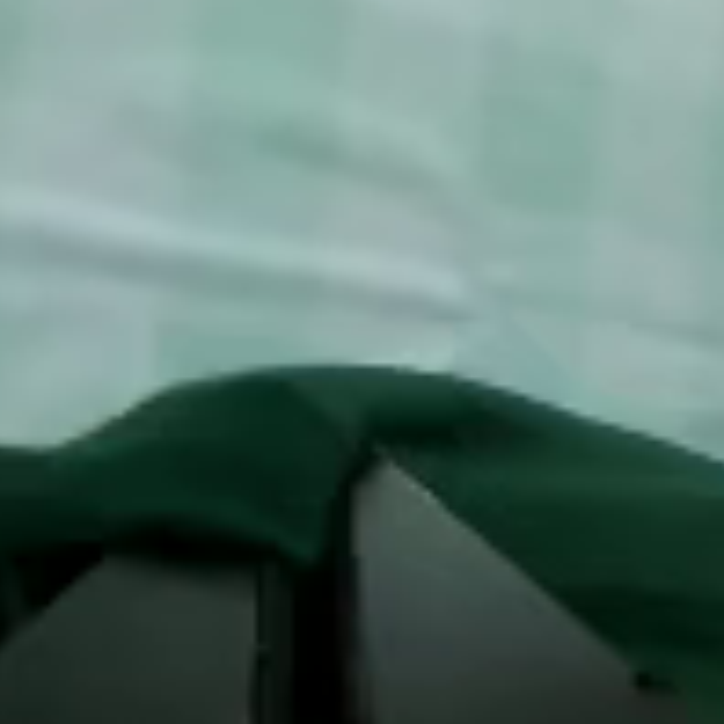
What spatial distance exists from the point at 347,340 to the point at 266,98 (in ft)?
0.19

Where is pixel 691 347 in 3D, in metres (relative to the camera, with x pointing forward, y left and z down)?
(0.460, -0.086, -0.004)

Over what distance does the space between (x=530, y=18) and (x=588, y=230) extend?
5.5 cm

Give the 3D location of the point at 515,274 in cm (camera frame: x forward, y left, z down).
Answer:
(42.6, -3.7, -2.1)

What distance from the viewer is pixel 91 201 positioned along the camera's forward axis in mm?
360

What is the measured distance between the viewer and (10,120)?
34.9 centimetres

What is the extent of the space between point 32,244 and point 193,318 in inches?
1.61

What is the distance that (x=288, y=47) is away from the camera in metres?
0.39

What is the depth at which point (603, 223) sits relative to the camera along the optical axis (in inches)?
17.41

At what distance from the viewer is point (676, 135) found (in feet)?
1.49

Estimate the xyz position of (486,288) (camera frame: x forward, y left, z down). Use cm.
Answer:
(42.2, -3.0, -1.8)

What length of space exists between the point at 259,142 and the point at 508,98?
70 mm

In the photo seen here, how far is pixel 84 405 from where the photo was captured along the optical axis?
1.185ft

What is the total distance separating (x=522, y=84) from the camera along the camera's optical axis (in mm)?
423

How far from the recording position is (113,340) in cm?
36.5

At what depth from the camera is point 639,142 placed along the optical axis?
0.45 meters

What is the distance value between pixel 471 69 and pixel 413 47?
0.70 inches
